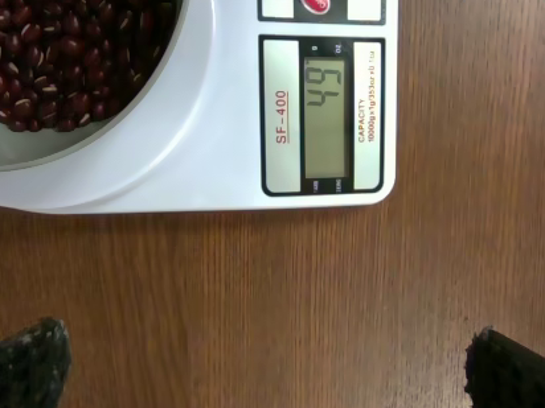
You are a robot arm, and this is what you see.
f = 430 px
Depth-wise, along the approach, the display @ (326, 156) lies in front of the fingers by 110 millimetres.
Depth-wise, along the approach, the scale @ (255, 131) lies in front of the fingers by 108 millimetres.
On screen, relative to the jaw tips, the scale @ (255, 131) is higher.
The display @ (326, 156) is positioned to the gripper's right.
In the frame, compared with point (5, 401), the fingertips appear higher.
